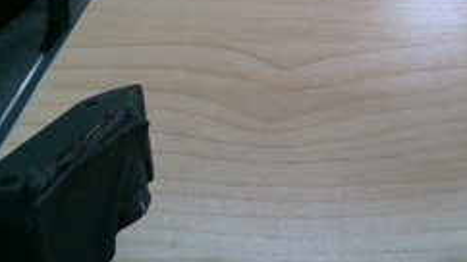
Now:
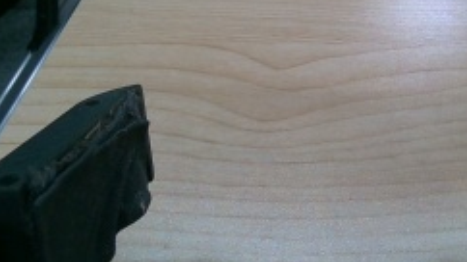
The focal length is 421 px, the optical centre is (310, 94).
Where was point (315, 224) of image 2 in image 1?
[321, 223]
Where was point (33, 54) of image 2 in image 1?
[45, 56]
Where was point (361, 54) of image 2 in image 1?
[367, 54]
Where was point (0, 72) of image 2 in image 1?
[13, 73]
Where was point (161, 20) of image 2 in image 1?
[168, 21]
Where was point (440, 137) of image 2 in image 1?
[447, 136]
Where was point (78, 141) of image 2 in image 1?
on the gripper
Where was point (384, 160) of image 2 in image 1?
[390, 160]
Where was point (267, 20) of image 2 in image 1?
[273, 20]
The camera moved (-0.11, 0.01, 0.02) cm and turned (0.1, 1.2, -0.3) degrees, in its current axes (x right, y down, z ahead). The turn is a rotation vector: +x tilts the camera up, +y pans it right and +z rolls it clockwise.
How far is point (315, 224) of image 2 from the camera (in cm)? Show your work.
Match in image 1: (321, 223)
Lens distortion: small
With the camera's turn undone = (321, 223) rotated by (-0.1, -1.2, 0.3) degrees = (312, 224)
Disparity in x = 312 - 315 = -3 px, too small to triangulate
Depth ≈ 12.1 cm
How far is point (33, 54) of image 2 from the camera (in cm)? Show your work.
Match in image 1: (45, 56)
Lens distortion: small
With the camera's turn undone = (45, 56) rotated by (-0.1, -1.2, 0.3) degrees = (33, 55)
Disparity in y = 55 - 54 = 1 px, too small to triangulate
Depth ≈ 109.0 cm
